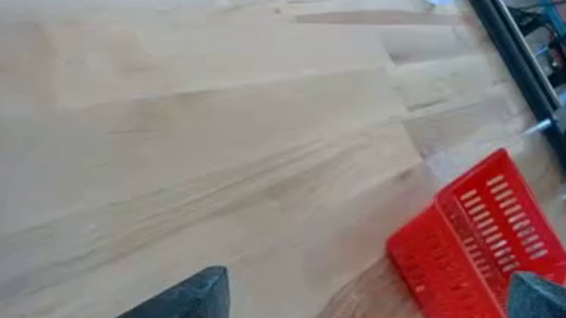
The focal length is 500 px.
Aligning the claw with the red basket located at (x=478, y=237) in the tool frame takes 0.113 m to the right and 0.108 m down.
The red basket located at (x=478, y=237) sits 0.328 m from the gripper's fingertips.
